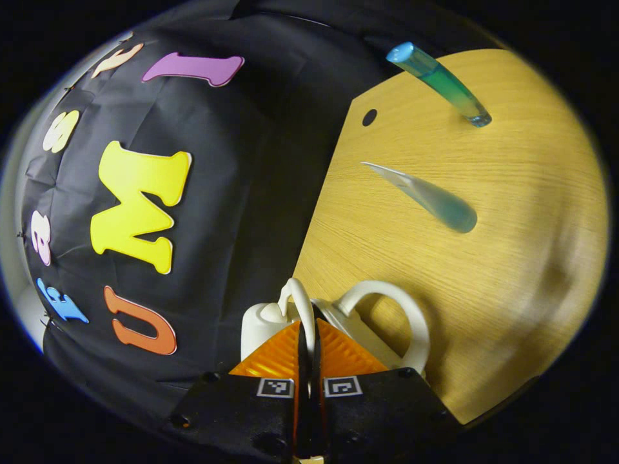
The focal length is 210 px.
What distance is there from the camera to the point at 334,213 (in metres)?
0.432

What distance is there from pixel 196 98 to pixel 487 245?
650 mm

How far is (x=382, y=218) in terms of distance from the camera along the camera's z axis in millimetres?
292

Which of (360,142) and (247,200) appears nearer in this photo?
(360,142)

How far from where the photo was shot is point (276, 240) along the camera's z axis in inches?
20.70

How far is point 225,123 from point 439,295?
0.560 metres

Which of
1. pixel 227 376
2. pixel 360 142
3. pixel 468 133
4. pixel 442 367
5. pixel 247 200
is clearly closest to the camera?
pixel 227 376

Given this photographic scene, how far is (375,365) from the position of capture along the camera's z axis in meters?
0.076

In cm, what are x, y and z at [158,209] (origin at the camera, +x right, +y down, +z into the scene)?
(-37.1, -6.6, 40.6)

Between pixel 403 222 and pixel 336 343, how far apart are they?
20.3 cm

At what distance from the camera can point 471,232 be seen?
0.522 feet

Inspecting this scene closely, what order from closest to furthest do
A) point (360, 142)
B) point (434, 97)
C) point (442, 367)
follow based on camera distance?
point (442, 367) → point (434, 97) → point (360, 142)

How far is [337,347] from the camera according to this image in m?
0.097

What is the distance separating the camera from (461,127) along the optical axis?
0.176 meters

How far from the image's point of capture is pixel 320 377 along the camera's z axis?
0.228 feet

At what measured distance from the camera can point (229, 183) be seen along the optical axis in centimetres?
45.2

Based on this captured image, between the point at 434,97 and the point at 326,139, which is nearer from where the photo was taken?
the point at 434,97

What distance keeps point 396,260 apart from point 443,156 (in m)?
0.166

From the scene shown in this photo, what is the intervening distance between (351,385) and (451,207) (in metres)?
0.166

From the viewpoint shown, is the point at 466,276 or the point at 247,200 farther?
the point at 247,200

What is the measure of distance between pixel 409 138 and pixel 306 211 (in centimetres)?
33.6

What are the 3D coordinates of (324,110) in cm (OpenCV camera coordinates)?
(4.0, -39.3, 49.3)

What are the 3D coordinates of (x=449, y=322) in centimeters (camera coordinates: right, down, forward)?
(13.6, 10.0, 14.9)
